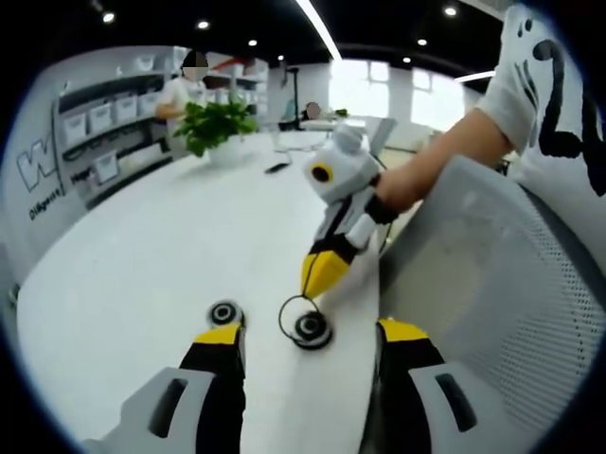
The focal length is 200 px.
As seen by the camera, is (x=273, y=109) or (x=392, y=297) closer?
(x=392, y=297)

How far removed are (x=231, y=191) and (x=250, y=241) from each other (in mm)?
266

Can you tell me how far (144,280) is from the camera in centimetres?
24.9

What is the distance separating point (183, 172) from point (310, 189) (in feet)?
2.23

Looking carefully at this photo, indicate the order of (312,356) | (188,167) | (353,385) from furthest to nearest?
(188,167) → (312,356) → (353,385)

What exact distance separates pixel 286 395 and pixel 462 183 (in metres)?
0.29

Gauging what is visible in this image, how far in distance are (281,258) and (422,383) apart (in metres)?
0.27

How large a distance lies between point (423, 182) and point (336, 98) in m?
4.69

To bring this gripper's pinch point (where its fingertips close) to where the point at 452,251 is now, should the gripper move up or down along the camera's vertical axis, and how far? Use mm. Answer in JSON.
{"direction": "up", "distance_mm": 38}

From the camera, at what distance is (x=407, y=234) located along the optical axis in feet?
0.88

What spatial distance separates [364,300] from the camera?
0.23 meters

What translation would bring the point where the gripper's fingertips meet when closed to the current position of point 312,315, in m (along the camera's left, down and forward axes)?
(-0.003, 0.029, 0.083)

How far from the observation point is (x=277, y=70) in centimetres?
359.1

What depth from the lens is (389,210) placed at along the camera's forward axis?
0.25 m

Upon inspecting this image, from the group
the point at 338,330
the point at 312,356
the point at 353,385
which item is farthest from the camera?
the point at 338,330

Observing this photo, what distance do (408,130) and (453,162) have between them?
469.2cm

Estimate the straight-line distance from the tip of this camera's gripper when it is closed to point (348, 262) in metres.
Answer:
0.09

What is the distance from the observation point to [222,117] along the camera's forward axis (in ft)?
2.05

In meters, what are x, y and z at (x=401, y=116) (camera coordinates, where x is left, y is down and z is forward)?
(-2.117, -2.611, 3.632)

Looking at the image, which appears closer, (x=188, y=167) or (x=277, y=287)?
(x=277, y=287)

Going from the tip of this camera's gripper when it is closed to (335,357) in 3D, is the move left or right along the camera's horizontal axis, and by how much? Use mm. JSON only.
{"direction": "right", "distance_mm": 25}

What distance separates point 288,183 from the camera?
0.57 meters

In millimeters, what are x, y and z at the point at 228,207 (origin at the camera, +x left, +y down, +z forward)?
(186, -59, 448)

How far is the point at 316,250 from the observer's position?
0.22m

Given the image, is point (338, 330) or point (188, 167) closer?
point (338, 330)

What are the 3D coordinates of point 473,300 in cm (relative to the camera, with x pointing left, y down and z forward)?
(-15.3, 6.3, 12.9)

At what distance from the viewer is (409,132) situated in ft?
12.30
